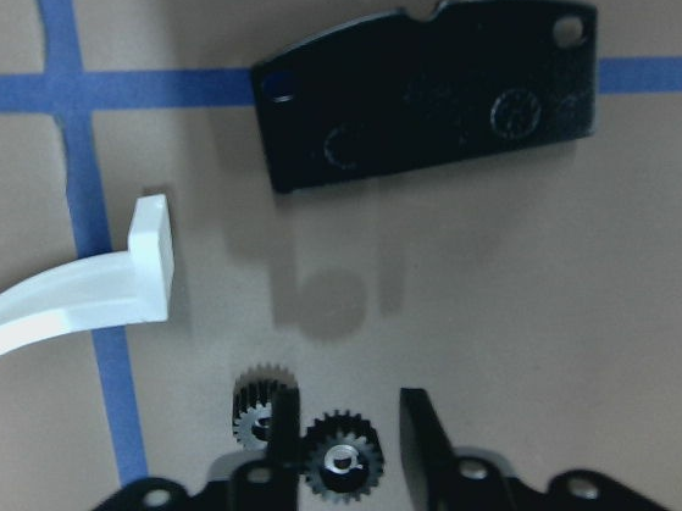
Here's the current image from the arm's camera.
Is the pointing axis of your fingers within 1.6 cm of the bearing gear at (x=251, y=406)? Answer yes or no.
No.
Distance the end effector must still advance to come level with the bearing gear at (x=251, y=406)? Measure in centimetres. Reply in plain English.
Still 1.7 cm.
